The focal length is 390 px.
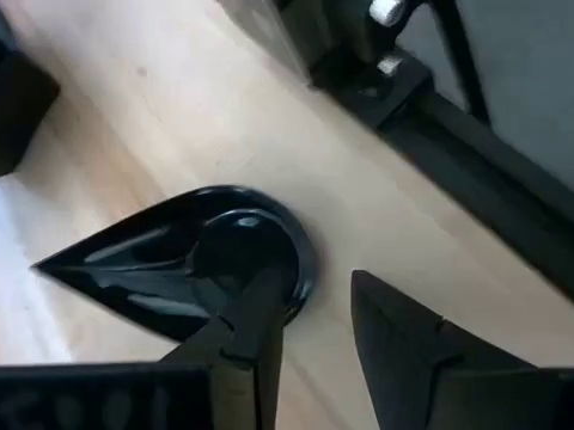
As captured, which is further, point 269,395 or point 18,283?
point 18,283

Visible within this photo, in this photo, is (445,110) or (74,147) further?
(74,147)

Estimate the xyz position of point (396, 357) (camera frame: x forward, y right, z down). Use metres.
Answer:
(0.073, 0.021, 0.027)

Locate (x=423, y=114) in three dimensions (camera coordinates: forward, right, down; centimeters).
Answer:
(11.1, 3.9, -2.9)

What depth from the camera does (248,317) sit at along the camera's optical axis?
0.246 ft

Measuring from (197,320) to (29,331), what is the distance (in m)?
0.10

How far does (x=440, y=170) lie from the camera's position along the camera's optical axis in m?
0.11

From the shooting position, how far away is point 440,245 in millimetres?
104

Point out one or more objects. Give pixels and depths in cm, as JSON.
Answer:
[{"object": "teardrop plate", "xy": [191, 263], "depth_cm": 12.9}]

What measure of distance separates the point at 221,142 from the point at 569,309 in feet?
0.38

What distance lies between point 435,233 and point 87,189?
142 mm

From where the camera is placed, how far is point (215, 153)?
5.57 inches

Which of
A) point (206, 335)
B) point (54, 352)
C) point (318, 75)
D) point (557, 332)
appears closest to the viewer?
point (206, 335)

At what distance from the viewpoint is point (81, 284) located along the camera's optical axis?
0.13 meters

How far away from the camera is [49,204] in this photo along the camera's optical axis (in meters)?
0.18

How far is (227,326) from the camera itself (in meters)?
0.07

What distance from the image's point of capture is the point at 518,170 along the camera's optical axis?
0.327 ft

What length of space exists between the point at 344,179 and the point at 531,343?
6.4 centimetres
